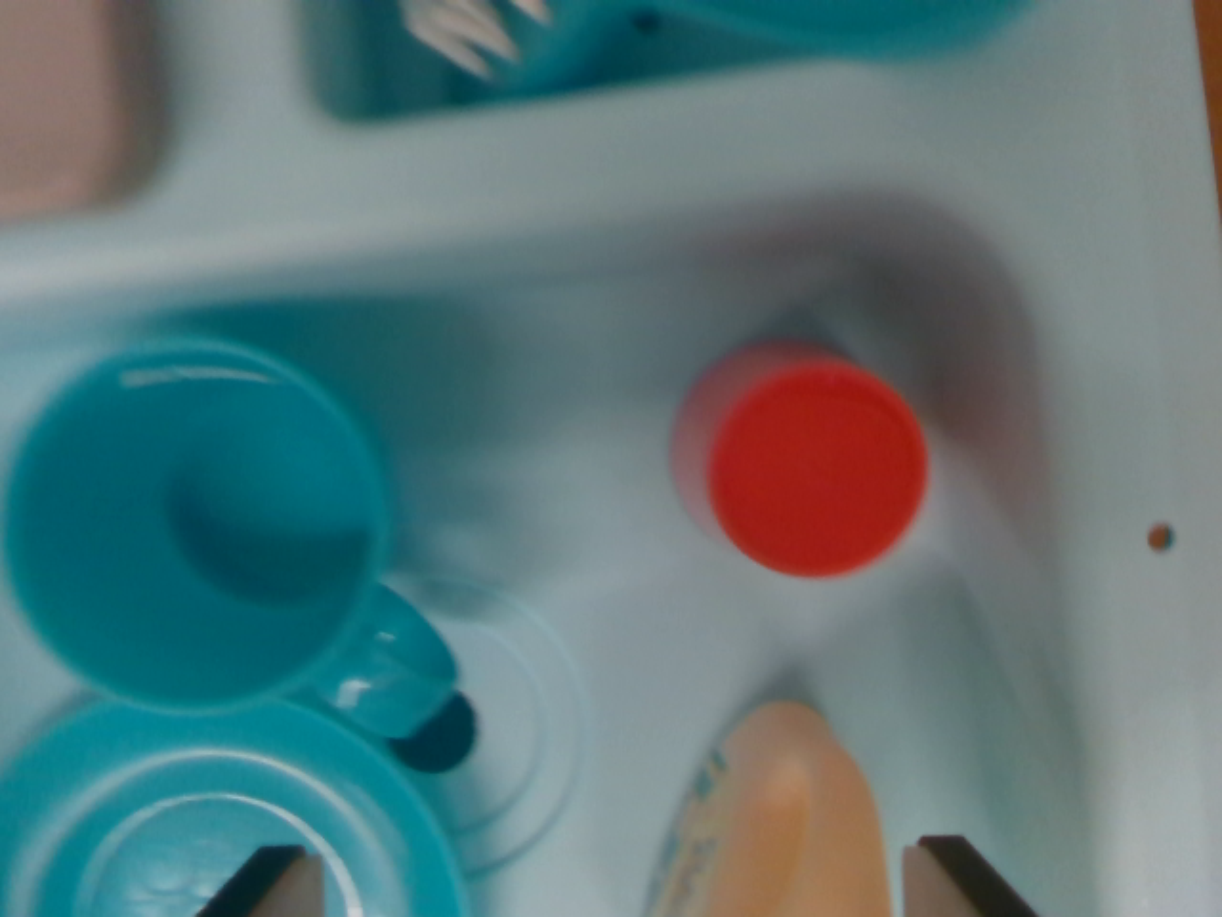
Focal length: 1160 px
Estimate the distance from the camera to the handle located at column 392, row 677. In cm, please.
18.6 cm
How wide is the handle located at column 392, row 677, for grasping purposes (cm)?
1.9 cm
How far back from the lens is the small teal cup located at column 197, row 535 (cm)?
21.5 cm
